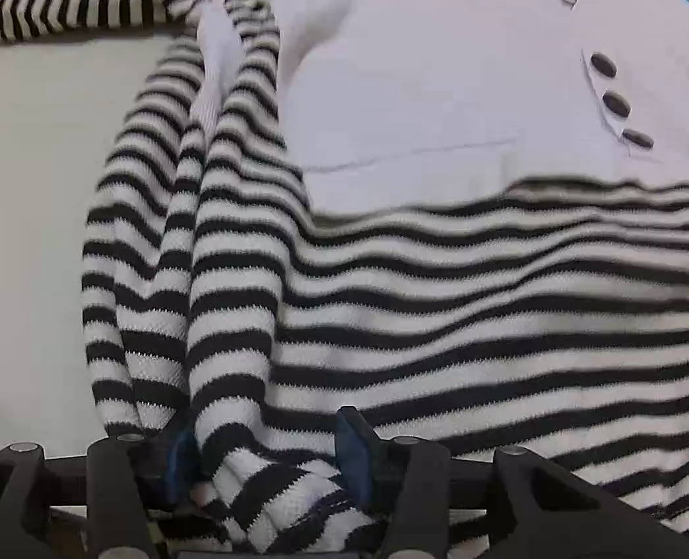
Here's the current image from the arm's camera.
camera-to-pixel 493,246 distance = 7.6 inches
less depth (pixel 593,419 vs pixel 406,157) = pixel 593,419
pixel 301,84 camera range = 9.0 inches
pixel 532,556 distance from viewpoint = 2.3 inches
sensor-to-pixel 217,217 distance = 6.9 inches
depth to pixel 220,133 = 7.7 inches
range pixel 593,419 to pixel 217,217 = 6.3 inches
